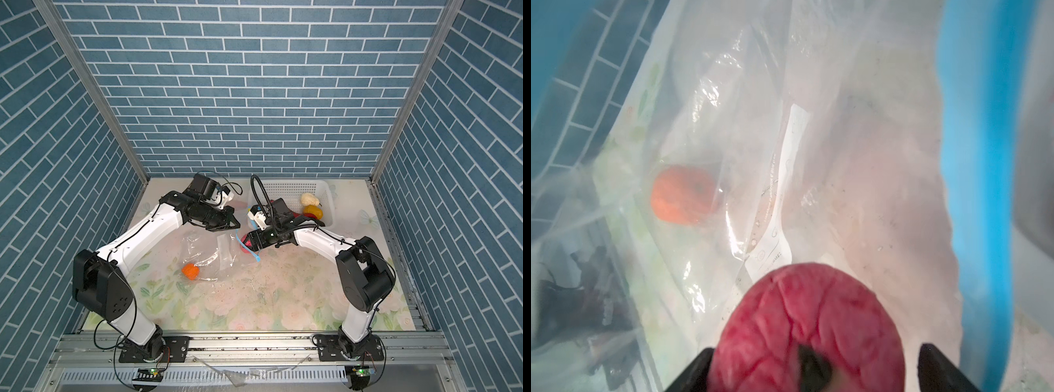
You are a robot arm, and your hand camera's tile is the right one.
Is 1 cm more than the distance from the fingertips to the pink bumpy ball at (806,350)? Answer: no
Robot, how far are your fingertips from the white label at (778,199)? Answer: 17.2 cm
